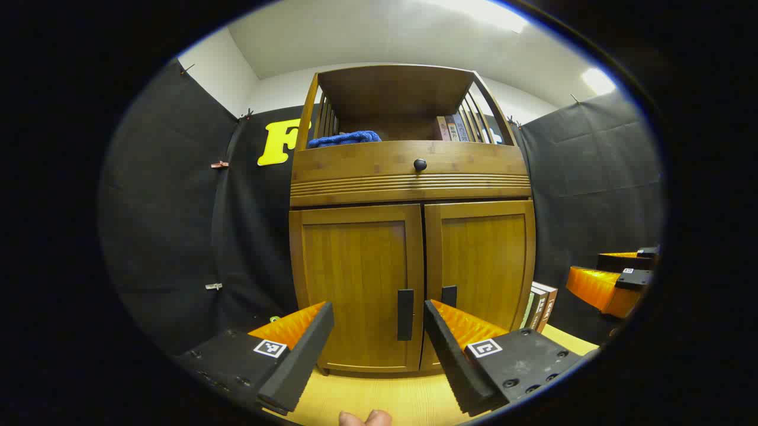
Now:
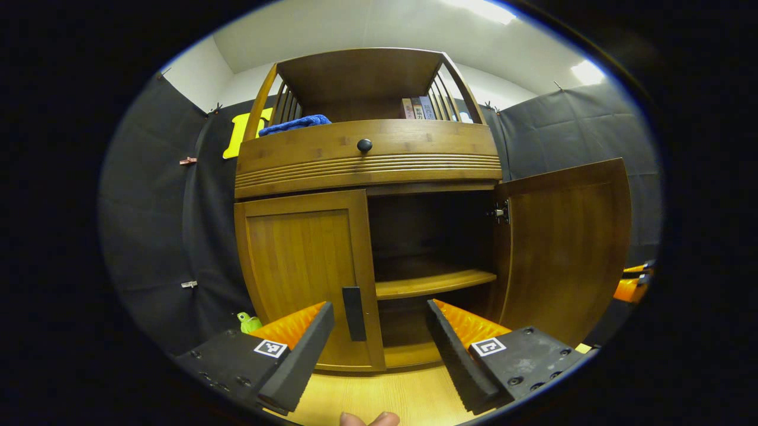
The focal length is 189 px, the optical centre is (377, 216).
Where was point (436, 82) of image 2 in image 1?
[466, 100]
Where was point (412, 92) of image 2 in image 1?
[445, 109]
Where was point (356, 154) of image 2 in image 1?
[411, 172]
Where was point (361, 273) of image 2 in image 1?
[413, 279]
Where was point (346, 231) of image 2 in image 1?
[401, 241]
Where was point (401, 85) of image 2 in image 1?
[435, 102]
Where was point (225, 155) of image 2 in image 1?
[260, 162]
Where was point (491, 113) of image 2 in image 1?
[513, 128]
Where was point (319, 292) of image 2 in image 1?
[372, 297]
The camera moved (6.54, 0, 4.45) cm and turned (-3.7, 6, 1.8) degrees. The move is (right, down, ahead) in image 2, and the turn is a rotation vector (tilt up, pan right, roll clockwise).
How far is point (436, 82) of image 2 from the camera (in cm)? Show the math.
In image 1: (466, 100)
Lens distortion: too large to triangulate
Depth ≈ 52.5 cm
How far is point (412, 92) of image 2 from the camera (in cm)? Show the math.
In image 1: (445, 109)
Lens distortion: too large to triangulate
Depth ≈ 65.0 cm
